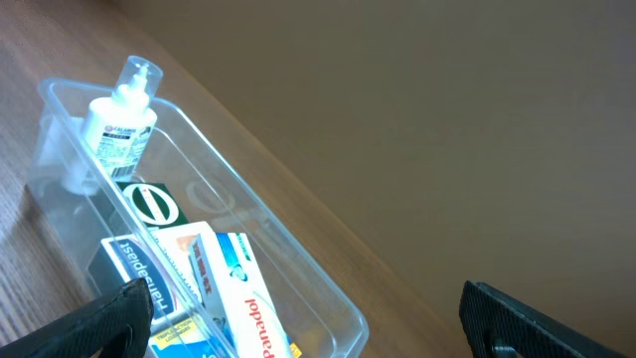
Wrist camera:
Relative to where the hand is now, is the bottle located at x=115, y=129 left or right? left
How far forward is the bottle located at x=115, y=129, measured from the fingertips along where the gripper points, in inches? 7.9 in
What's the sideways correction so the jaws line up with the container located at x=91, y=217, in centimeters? 17.7 cm to the left
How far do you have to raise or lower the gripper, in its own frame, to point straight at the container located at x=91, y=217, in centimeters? 6.1 cm down
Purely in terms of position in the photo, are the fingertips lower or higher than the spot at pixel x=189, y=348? higher
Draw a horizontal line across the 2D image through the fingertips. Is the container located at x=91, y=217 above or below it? above
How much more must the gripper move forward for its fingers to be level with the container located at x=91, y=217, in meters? 0.143 m
